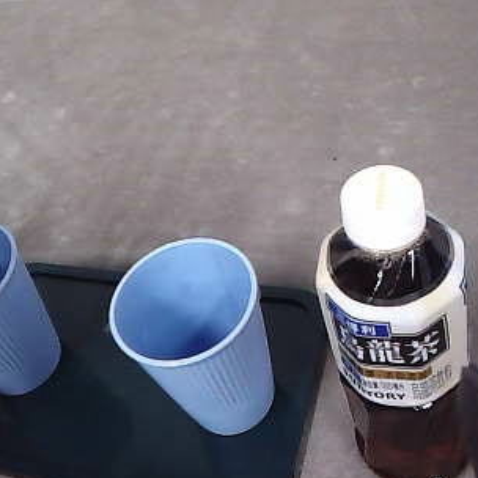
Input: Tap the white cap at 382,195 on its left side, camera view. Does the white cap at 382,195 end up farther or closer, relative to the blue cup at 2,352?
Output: farther
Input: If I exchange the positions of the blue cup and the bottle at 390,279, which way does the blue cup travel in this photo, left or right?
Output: right
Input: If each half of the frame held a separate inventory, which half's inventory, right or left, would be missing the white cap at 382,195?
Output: left
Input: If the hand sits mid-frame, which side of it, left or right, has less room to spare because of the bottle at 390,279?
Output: right
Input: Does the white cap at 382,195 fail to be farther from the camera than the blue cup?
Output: yes
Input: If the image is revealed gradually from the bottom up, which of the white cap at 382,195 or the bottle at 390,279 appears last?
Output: the white cap
